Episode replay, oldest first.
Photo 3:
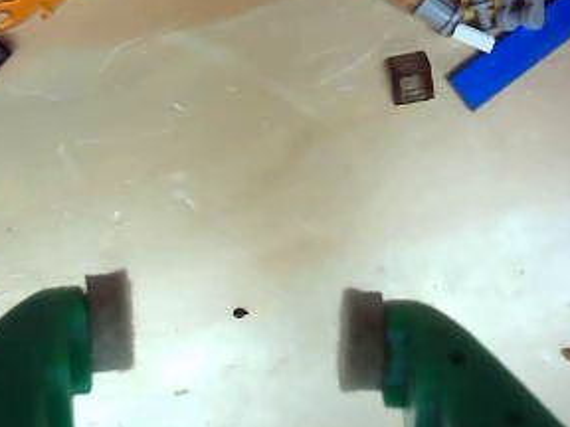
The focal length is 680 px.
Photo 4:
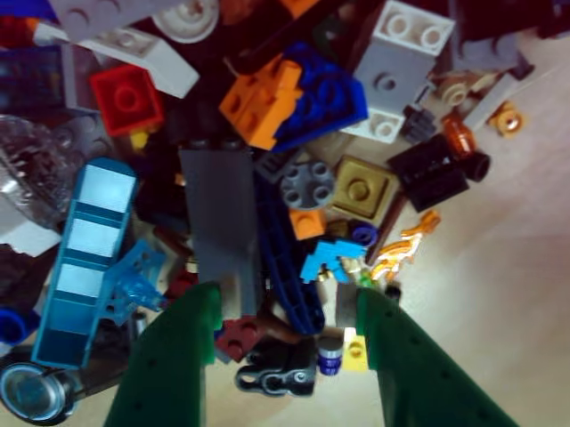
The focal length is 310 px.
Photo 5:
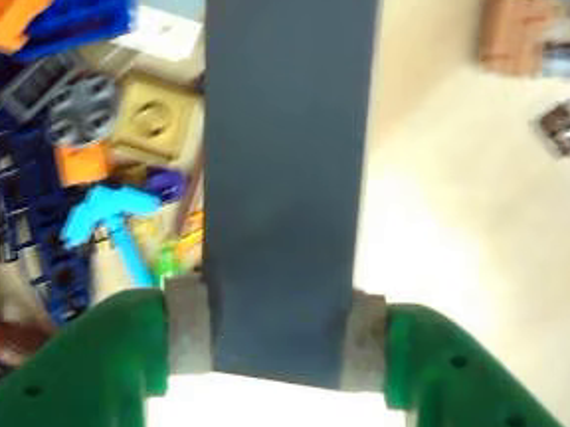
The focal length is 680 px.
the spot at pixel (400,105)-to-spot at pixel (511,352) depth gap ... 38 millimetres
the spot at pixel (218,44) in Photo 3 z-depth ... 164 millimetres
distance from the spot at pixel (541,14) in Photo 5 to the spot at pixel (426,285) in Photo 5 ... 102 millimetres
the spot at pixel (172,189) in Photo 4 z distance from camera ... 134 millimetres
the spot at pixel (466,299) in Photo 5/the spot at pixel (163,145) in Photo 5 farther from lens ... the spot at pixel (466,299) in Photo 5
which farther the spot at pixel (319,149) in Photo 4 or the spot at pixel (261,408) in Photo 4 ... the spot at pixel (261,408) in Photo 4
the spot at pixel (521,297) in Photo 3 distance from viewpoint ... 183 millimetres
